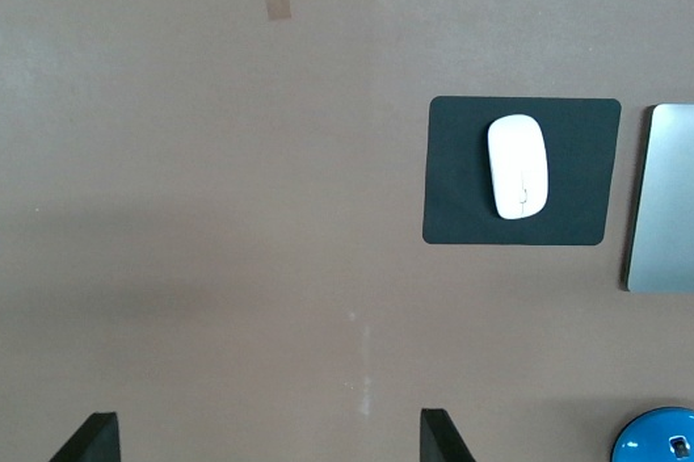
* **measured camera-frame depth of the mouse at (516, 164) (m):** 0.53
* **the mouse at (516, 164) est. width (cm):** 6
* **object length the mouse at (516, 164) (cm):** 11
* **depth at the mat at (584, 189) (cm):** 56
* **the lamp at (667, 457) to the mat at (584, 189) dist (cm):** 34
